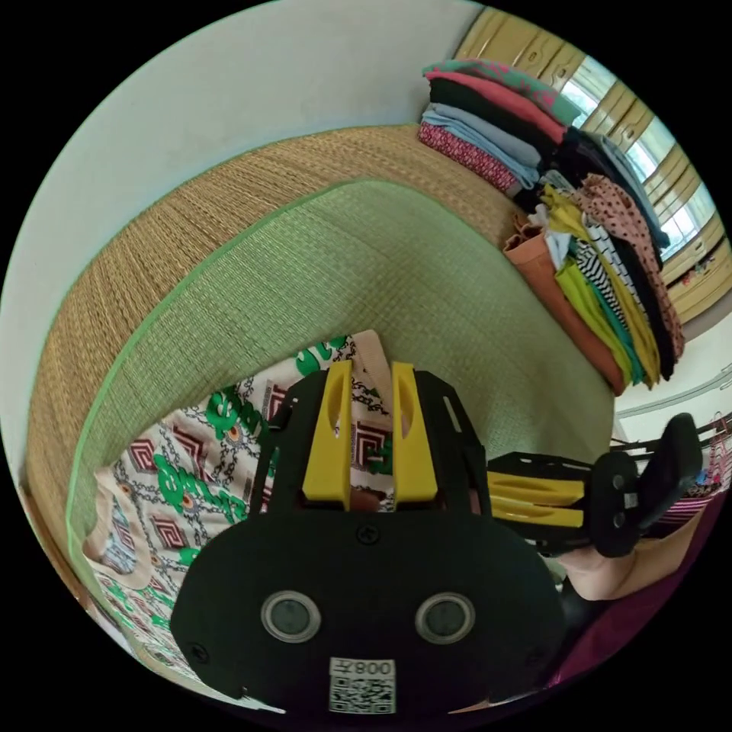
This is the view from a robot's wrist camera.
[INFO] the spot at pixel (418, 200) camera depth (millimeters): 269
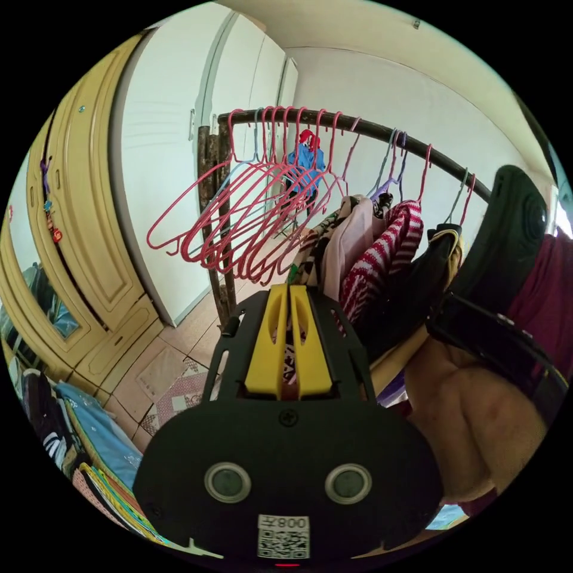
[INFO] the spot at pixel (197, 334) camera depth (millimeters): 1535
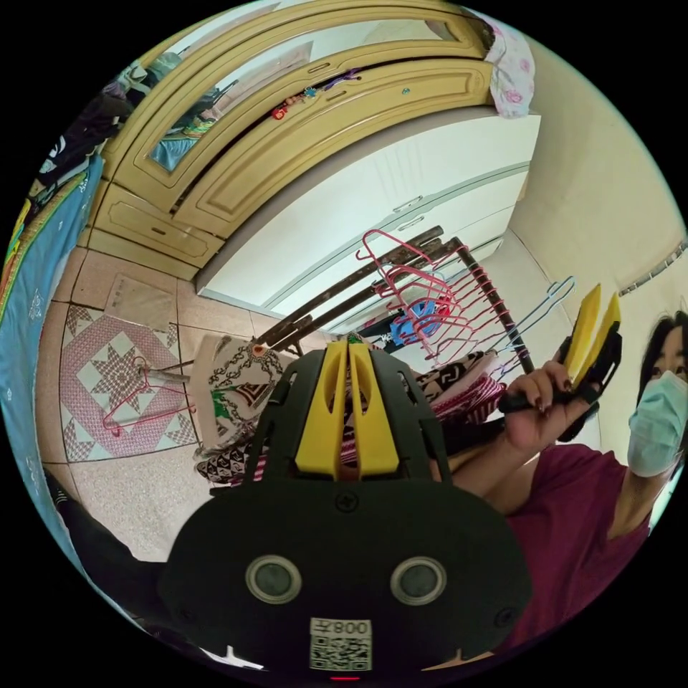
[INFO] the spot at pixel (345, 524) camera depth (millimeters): 41
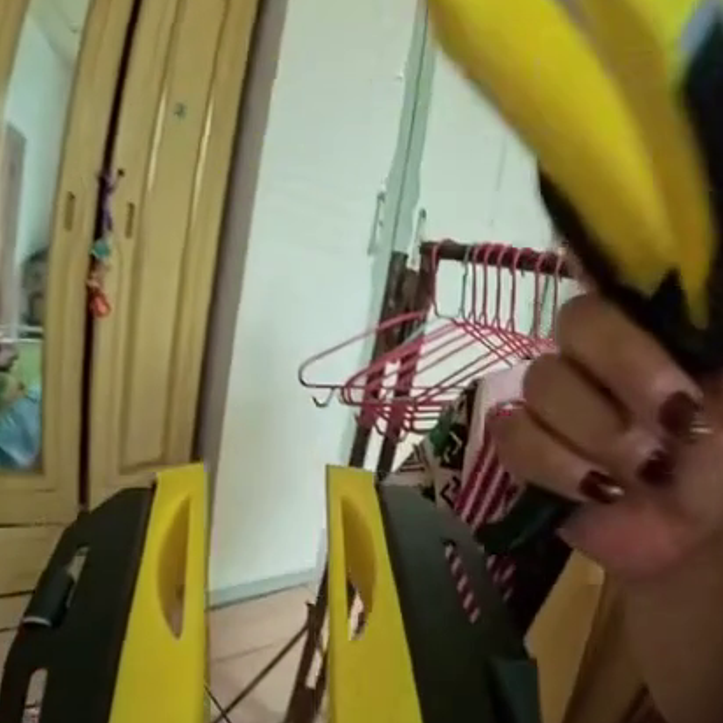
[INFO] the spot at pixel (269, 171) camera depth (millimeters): 1686
